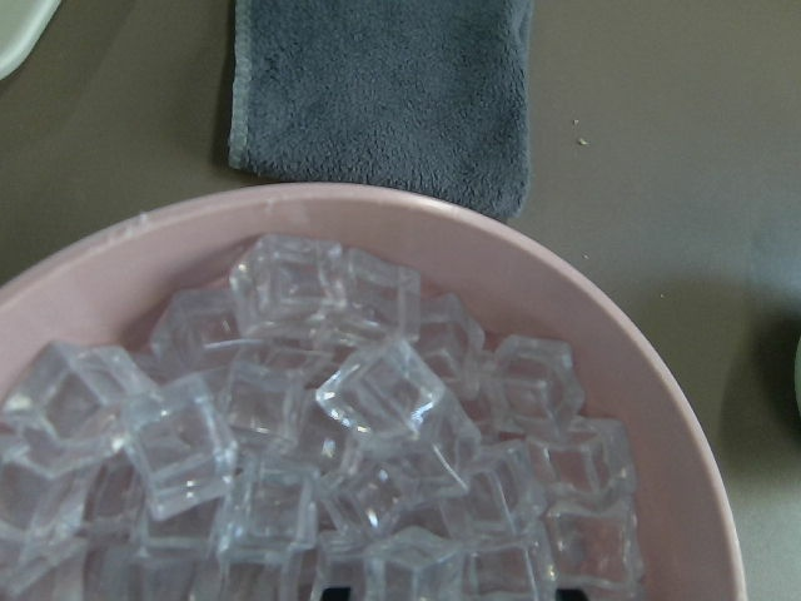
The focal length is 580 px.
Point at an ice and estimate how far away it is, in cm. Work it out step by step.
Position in the image: (182, 450)
Endpoints: (157, 390), (202, 500)
Apparent span = √((202 − 157)² + (500 − 390)²) = 119 px
Real span ≈ 2.9 cm
Distance = focal length × real span / apparent span = 580 × 2.9 / 119 = 14.1 cm
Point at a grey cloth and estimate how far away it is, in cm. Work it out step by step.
Position in the image: (379, 93)
Endpoints: (233, 107), (526, 109)
Apparent span = √((526 − 233)² + (109 − 107)²) = 293 px
Real span ≈ 11.9 cm
Distance = focal length × real span / apparent span = 580 × 11.9 / 293 = 23.6 cm
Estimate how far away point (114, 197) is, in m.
0.206
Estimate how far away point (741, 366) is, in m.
0.287
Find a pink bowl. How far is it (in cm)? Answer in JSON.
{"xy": [95, 293], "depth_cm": 12.1}
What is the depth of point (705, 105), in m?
0.306
